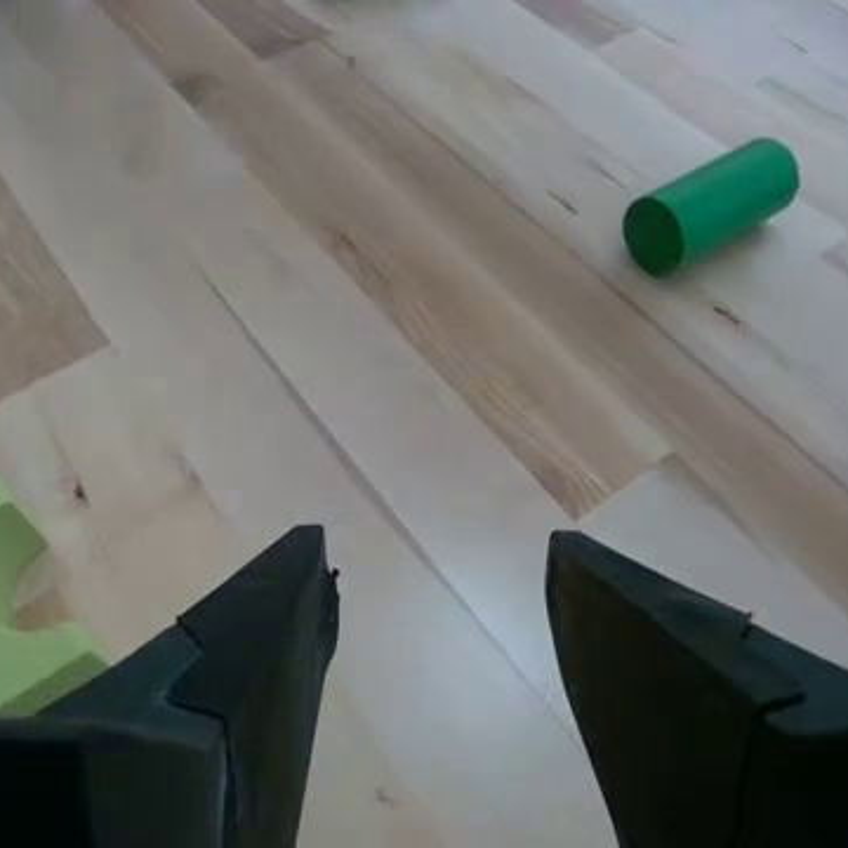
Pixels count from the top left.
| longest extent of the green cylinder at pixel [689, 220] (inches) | 2.7 |
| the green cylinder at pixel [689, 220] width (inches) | 1.1 |
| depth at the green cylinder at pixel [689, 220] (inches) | 10.4 |
